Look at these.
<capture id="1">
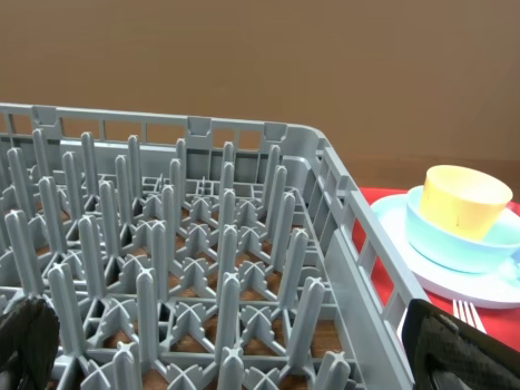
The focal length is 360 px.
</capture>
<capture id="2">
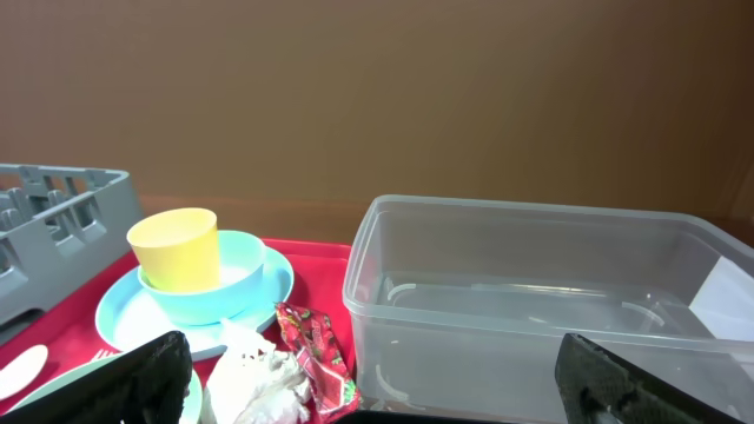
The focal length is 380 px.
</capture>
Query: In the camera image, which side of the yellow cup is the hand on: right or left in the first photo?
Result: Left.
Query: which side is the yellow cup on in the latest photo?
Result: Left.
